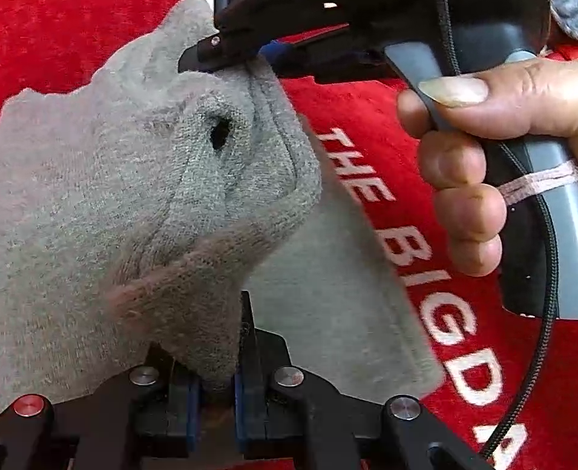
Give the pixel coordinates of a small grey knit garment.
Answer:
(119, 205)

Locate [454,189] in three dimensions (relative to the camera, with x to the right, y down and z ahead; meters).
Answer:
(0.057, -0.014, 0.119)

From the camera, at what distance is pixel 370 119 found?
34.5cm

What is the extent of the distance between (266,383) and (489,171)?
0.10 m

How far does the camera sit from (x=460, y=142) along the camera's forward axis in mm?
112

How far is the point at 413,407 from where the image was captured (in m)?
0.07

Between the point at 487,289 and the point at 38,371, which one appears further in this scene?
the point at 487,289

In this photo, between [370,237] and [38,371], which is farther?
[370,237]

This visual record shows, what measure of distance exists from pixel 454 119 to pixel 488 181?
0.03m

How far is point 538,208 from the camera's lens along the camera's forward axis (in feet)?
0.33

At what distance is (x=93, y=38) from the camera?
0.877ft

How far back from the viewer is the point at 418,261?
0.22 m

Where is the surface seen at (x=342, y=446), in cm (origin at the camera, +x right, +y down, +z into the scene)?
(1.2, 3.9, 6.2)

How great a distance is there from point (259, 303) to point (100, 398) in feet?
0.39

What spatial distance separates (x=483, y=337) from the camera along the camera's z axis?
0.19 meters

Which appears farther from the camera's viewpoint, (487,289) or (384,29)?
(487,289)

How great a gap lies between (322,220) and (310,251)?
25 mm

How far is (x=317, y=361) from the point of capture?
169 millimetres
